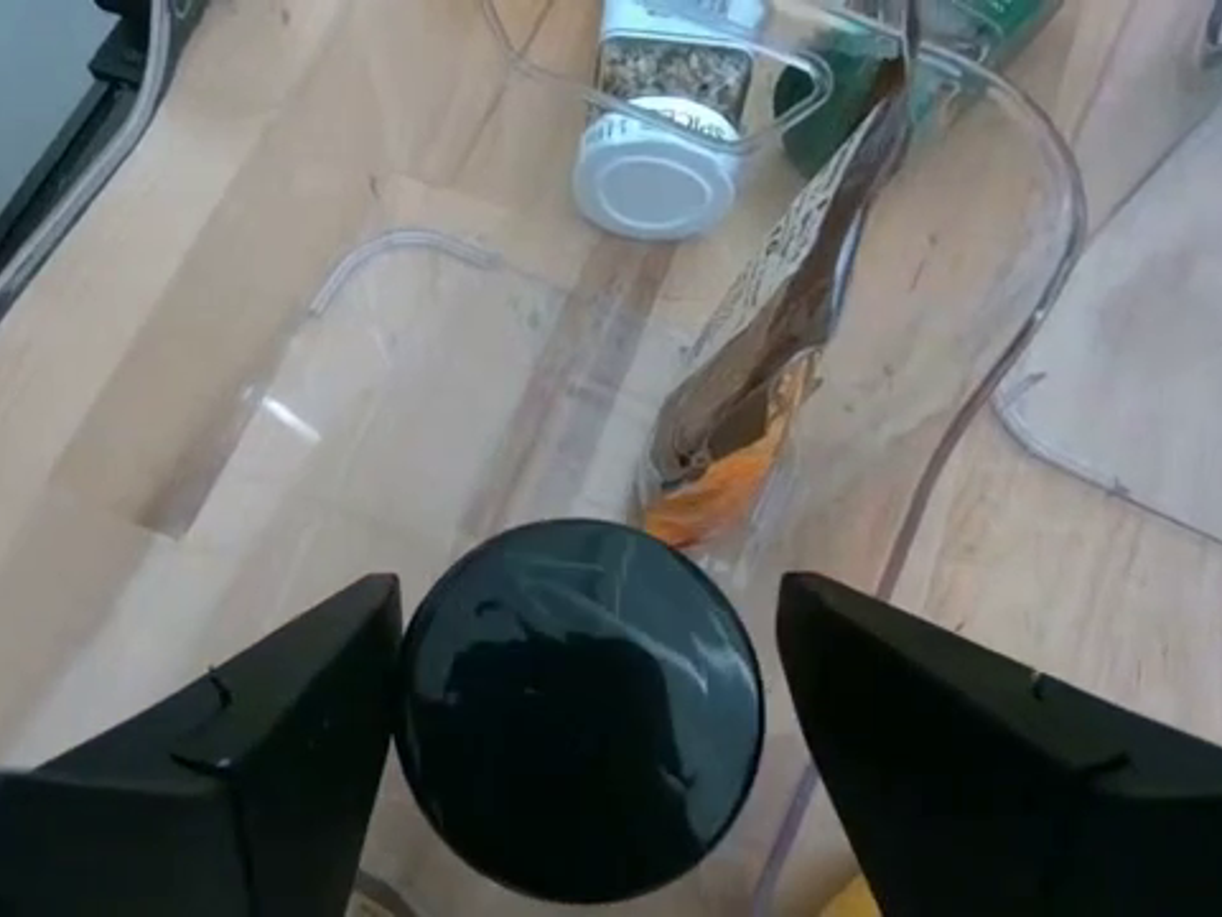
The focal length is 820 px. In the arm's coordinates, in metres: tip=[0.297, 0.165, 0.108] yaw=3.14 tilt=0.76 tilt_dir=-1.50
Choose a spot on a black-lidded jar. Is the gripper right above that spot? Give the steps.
Black-lidded jar: at (576, 706)
Where the gripper would land: (587, 603)
Error right in the picture ≈ -0.002 m
Error up in the picture ≈ -0.016 m
Picture right, in the arm's axes = (cos(yaw), sin(yaw)) = (cos(3.14), sin(3.14)) = (-1.000, 0.002)
Picture up, in the arm's axes = (-sin(yaw), cos(yaw)) = (-0.002, -1.000)
Move = error right * picture right + error up * picture up = -0.002 * (-1.000, 0.002) + (-0.016) * (-0.002, -1.000) = (0.002, 0.016) m
New position = tip + move = (0.297, 0.165) + (0.002, 0.016) = (0.299, 0.181) m
Distance to move = sqrt(0.002^2 + 0.016^2) = 0.016 m
Lined up (within 0.02 m)? 0.016 < 0.02, so yes
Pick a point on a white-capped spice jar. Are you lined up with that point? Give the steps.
White-capped spice jar: at (673, 108)
Where the gripper would land: (587, 603)
Error right in the picture ≈ 0.028 m
Error up in the picture ≈ 0.143 m
Picture right, in the arm's axes = (cos(yaw), sin(yaw)) = (cos(3.14), sin(3.14)) = (-1.000, 0.002)
Picture up, in the arm's axes = (-sin(yaw), cos(yaw)) = (-0.002, -1.000)
Move = error right * picture right + error up * picture up = 0.028 * (-1.000, 0.002) + 0.143 * (-0.002, -1.000) = (-0.028, -0.143) m
New position = tip + move = (0.297, 0.165) + (-0.028, -0.143) = (0.269, 0.022) m
Distance to move = sqrt((-0.028)^2 + (-0.143)^2) = 0.146 m
Lined up (within 0.02 m)? 0.146 >= 0.02, so no
